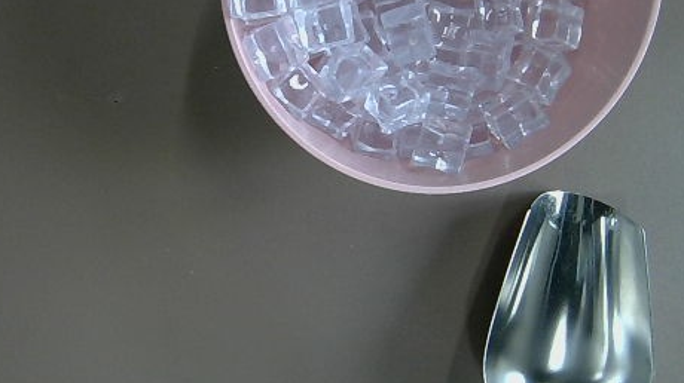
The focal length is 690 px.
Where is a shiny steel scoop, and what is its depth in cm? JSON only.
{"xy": [567, 359], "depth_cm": 40.3}
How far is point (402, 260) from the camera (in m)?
0.422
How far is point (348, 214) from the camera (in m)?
0.419
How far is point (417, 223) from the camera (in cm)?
41.9
